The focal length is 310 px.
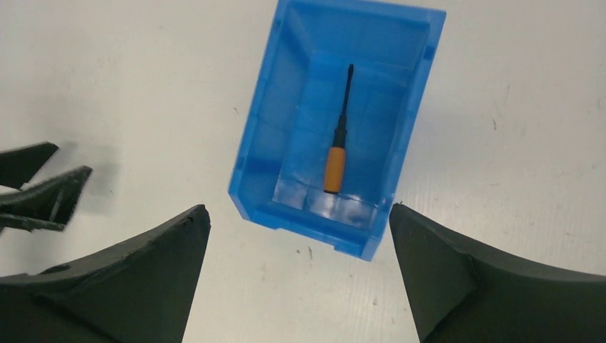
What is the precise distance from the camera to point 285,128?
1.262 ft

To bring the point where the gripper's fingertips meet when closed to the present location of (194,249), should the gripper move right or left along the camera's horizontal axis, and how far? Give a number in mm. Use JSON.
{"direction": "left", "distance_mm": 44}

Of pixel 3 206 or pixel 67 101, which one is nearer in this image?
pixel 3 206

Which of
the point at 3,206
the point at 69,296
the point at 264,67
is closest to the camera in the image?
the point at 69,296

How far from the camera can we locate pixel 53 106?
20.41 inches

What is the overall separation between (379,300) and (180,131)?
36.4 cm

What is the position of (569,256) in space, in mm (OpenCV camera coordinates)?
(289, 90, 332)

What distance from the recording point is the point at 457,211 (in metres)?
0.361

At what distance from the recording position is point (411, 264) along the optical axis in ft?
0.400

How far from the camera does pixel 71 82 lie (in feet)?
1.678

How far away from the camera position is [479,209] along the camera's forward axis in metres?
0.355

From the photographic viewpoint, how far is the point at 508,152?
1.153ft

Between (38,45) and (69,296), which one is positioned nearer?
(69,296)

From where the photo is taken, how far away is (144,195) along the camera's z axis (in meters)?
0.469

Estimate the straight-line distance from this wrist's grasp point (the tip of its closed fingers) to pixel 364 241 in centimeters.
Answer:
21.4

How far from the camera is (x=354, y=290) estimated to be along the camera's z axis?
388 millimetres

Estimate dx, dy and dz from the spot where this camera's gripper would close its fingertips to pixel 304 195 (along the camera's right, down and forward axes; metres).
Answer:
(0.003, 0.010, 0.255)

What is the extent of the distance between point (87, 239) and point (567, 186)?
0.659 m

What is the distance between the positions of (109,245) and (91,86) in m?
0.260

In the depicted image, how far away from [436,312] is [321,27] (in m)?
0.314

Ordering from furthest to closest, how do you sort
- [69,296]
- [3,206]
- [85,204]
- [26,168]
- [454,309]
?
[85,204], [26,168], [3,206], [454,309], [69,296]

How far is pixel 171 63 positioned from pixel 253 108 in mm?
247

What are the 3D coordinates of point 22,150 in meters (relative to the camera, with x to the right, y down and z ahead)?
(-0.395, -0.034, 0.430)

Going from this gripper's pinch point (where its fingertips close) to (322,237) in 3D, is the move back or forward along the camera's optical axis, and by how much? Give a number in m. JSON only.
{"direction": "forward", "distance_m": 0.194}

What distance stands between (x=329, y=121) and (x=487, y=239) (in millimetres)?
233

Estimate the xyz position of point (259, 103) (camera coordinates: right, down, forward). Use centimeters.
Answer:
(-4.4, -7.0, 30.5)

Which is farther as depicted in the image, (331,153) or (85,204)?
(85,204)
